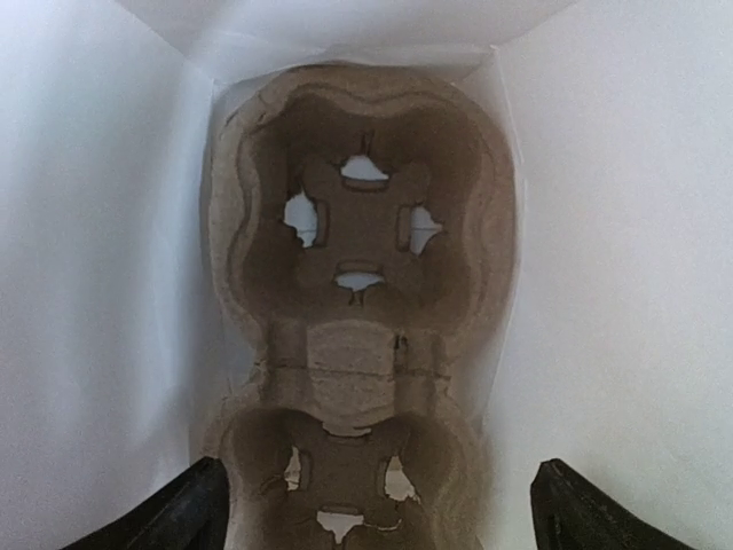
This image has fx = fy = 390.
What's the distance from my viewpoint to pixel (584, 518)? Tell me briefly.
Estimated at 6.6 cm.
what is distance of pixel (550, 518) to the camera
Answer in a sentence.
That's 8.2 cm.
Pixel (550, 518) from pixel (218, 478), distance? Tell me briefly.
9.0 cm
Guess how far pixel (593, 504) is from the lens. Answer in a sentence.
I'd estimate 6.5 cm.
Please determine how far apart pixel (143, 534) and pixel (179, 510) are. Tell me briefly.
1.4 cm or so.
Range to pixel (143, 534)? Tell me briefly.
Maybe 5.6 cm.
